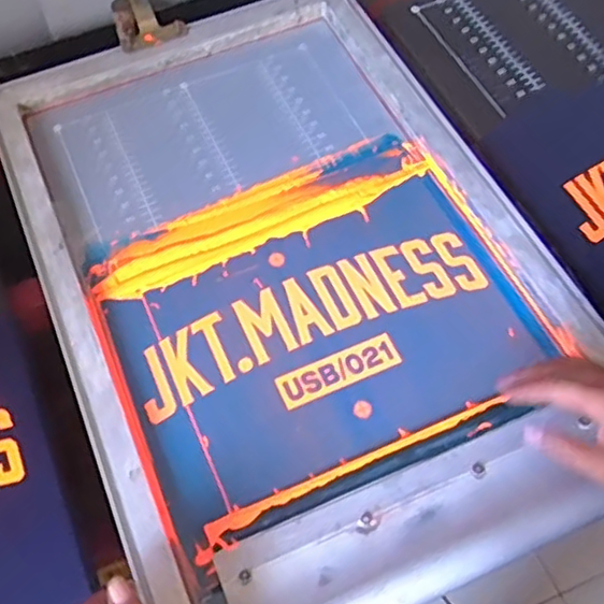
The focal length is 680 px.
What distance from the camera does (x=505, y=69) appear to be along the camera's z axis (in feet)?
2.729

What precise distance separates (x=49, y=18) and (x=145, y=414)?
1.759ft

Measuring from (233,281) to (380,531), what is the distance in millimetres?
274

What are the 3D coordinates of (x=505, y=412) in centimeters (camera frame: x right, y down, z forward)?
(17.6, 9.6, 61.7)

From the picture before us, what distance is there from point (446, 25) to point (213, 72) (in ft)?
0.994

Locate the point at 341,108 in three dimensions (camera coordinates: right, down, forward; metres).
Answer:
(0.045, -0.226, 0.795)

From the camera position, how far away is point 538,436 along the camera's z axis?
20.40 inches

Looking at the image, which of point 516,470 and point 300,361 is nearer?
point 516,470

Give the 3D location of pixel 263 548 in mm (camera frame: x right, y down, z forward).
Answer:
(-31, 194, 544)

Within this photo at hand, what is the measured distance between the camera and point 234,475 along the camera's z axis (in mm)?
598

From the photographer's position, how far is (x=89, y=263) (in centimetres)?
68.3

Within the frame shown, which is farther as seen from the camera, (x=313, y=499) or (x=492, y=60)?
(x=492, y=60)

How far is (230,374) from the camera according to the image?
63.7 cm

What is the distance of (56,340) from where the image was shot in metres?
0.623

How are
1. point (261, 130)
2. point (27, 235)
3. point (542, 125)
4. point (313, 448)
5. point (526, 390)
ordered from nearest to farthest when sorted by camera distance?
point (526, 390) → point (313, 448) → point (27, 235) → point (261, 130) → point (542, 125)

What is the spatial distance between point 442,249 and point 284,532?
1.054ft

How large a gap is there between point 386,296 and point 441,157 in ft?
0.570

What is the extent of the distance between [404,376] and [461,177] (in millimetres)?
224

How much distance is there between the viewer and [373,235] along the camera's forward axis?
71.6 centimetres

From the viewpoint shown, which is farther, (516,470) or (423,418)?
(423,418)

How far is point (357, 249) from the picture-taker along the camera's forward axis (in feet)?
2.326

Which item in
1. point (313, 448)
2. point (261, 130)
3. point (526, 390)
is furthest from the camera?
point (261, 130)

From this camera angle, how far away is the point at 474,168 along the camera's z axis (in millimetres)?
722
